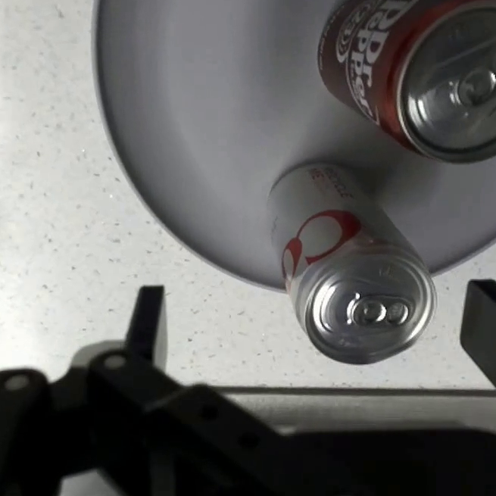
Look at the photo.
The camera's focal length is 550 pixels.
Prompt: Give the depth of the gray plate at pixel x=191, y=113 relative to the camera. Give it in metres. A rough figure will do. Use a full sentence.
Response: In this image, the depth of the gray plate at pixel x=191, y=113 is roughly 0.29 metres.

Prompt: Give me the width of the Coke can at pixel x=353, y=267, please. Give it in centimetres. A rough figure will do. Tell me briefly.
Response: The Coke can at pixel x=353, y=267 is roughly 5 centimetres across.

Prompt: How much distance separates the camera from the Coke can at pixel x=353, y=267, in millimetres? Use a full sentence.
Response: The distance from the camera to the Coke can at pixel x=353, y=267 is 215 millimetres.

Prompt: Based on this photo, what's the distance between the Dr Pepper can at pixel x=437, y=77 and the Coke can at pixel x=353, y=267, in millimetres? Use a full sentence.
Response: The real-world distance between the Dr Pepper can at pixel x=437, y=77 and the Coke can at pixel x=353, y=267 is approximately 74 millimetres.

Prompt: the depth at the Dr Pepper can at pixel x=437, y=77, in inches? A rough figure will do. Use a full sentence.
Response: The Dr Pepper can at pixel x=437, y=77 has a depth from the camera of 7 inches.

